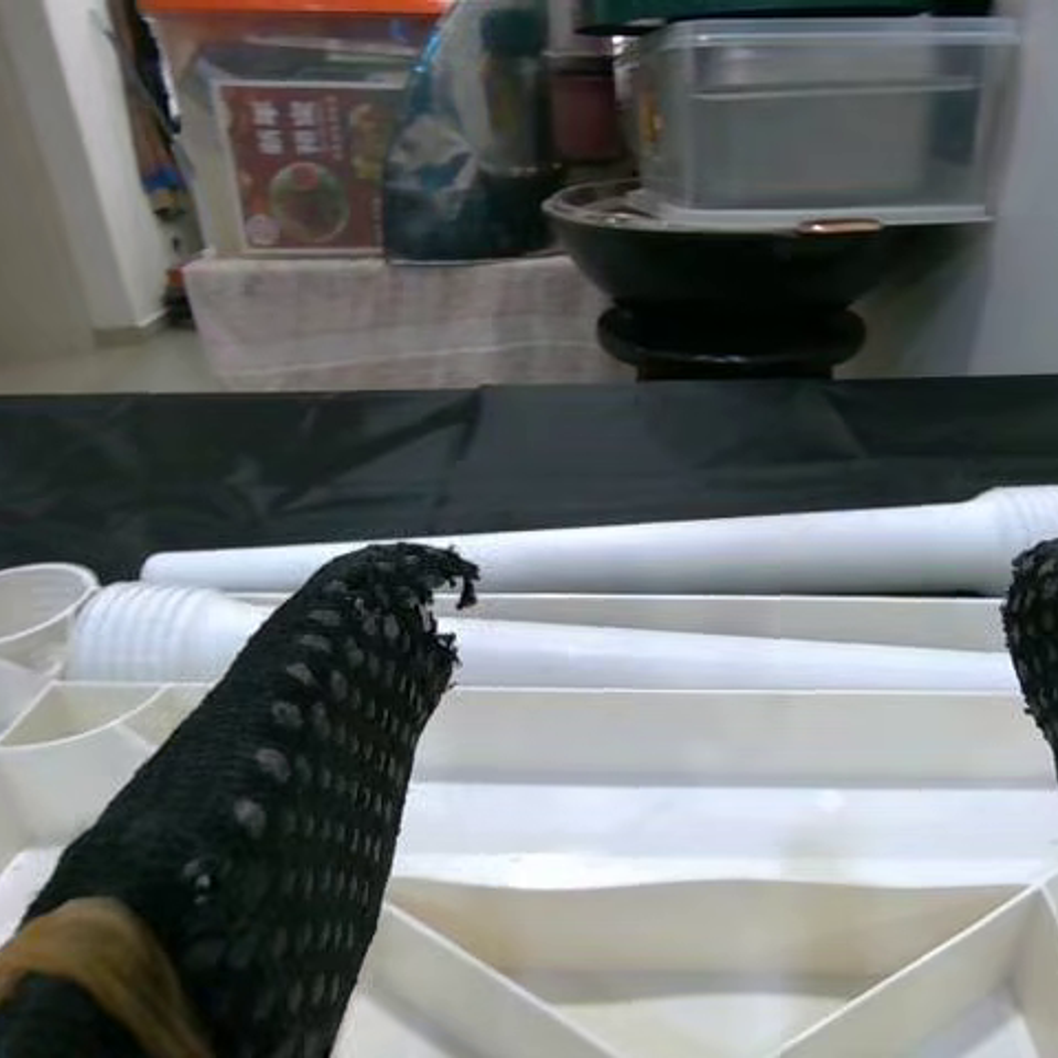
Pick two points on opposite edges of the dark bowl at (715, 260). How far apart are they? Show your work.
Actual size ≈ 29.1 cm
Opposite edges: (556, 232), (870, 288)
Apparent size = √((870 − 556)² + (288 − 232)²) = 319 px
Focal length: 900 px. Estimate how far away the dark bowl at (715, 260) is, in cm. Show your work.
Depth = focal length × actual size ÷ apparent size = 900 × 29.1 ÷ 319 = 82.1 cm
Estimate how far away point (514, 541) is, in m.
0.357
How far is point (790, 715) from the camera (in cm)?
26.7
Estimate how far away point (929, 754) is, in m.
0.264
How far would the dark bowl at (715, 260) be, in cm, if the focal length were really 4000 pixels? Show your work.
Depth = focal length × actual size ÷ apparent size = 4000 × 29.1 ÷ 319 = 364.9 cm
